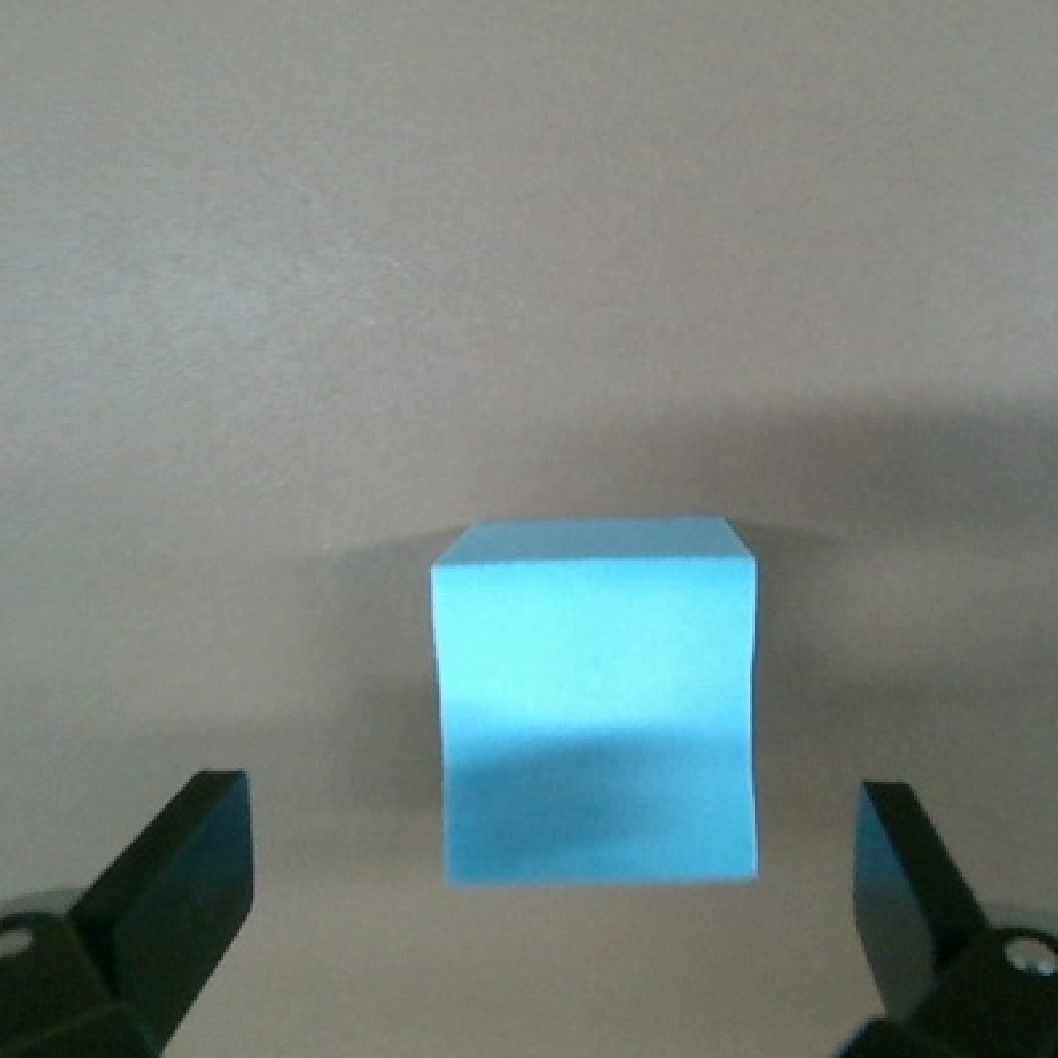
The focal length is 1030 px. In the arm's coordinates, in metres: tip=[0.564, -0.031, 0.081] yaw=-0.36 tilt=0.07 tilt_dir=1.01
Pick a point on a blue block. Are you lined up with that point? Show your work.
Blue block: at (599, 703)
Going straight down, the gripper lands at: (559, 809)
Offset right in the picture ≈ 0.008 m
Offset up in the picture ≈ 0.019 m
Picture right, in the arm's axes = (cos(yaw), sin(yaw)) = (cos(-0.36), sin(-0.36)) = (0.936, -0.352)
Picture up, in the arm's axes = (-sin(yaw), cos(yaw)) = (0.352, 0.936)
Move = offset right · picture right + offset up · picture up = 0.008 · (0.936, -0.352) + 0.019 · (0.352, 0.936) = (0.014, 0.015) m
New position = tip + move = (0.564, -0.031) + (0.014, 0.015) = (0.578, -0.016) m
Distance to move = √(0.014² + 0.015²) = 0.021 m
Lined up (within 0.02 m)? 0.021 ≥ 0.02, so no
